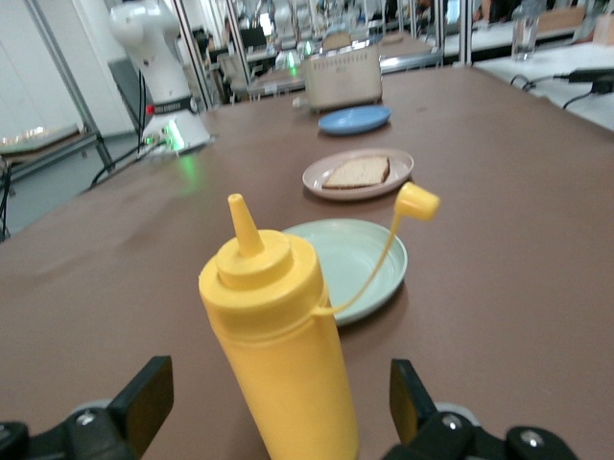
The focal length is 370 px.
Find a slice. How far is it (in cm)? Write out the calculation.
Position in the image: (366, 172)
Edge pixels: (329, 177), (388, 168)
Size in pixels = sqrt((388 - 329)^2 + (177 - 168)^2) = 60 px
Actual size: about 10.8 cm
Depth = focal length * actual size / size in pixels = 370 * 10.8 / 60 = 66.6 cm
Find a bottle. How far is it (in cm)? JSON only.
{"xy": [263, 287], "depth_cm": 16.6}
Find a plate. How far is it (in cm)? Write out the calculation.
Position in the image: (317, 174)
Edge pixels: (304, 182), (413, 166)
Size in pixels = sqrt((413 - 304)^2 + (182 - 166)^2) = 110 px
Actual size: about 19.3 cm
Depth = focal length * actual size / size in pixels = 370 * 19.3 / 110 = 64.9 cm
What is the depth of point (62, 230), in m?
0.743
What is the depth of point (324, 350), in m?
0.192
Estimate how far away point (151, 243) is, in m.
0.613
